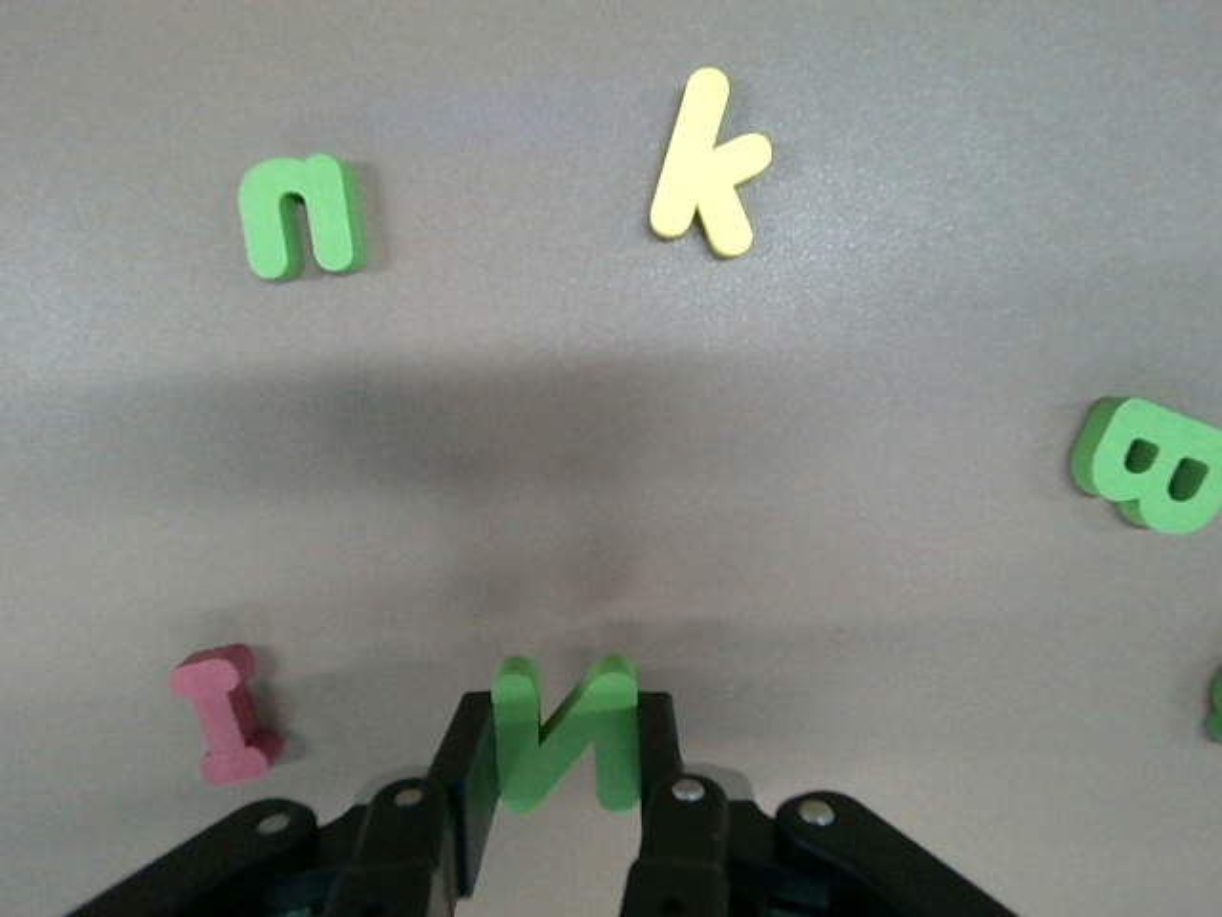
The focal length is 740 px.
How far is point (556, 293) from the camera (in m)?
0.163
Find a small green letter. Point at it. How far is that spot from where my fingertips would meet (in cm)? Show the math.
Where the fingertips would meet: at (565, 730), depth: about 16.4 cm
Small green letter: at (319, 182), depth: about 15.4 cm
Ahead = object depth - fingertip depth = 15.4 - 16.4 = -1.0 cm
Right of the fingertips: about -5.1 cm
Down from the fingertips: about -11.8 cm
Total distance = sqrt(ahead^2 + right^2 + down^2) = sqrt((-1.0)^2 + (-5.1)^2 + (-11.8)^2) = 12.9 cm
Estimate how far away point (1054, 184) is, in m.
0.156
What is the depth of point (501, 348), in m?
0.166
